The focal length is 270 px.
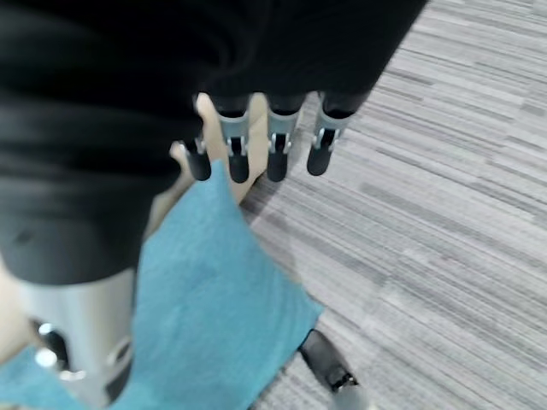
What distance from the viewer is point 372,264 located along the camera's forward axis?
0.55 metres

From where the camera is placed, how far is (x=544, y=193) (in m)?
0.56

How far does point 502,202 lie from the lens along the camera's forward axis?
0.56 m

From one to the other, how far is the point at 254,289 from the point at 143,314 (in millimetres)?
138

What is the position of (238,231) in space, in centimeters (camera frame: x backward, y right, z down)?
(-35.6, -2.9, 1.8)

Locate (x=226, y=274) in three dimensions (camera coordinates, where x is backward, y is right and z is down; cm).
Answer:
(-34.0, -4.2, 7.1)

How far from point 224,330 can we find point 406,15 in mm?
346

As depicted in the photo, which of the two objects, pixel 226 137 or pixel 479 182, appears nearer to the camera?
pixel 226 137

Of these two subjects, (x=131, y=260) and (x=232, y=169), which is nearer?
(x=131, y=260)

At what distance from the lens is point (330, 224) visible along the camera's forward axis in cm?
60.0

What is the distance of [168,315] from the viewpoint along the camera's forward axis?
308 mm

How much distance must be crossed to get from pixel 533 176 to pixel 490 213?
0.14 metres

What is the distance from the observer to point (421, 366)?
46.5 centimetres

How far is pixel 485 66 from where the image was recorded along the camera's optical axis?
72.6 cm

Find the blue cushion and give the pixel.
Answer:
(214,291)

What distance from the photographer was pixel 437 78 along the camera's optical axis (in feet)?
2.40

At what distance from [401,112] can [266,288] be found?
1.992 feet

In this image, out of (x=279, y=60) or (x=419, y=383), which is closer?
(x=279, y=60)
